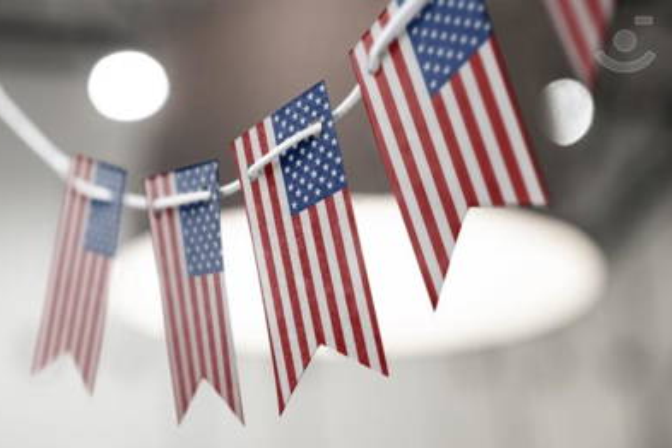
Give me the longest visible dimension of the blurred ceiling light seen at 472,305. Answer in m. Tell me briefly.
It's 0.59 m long.
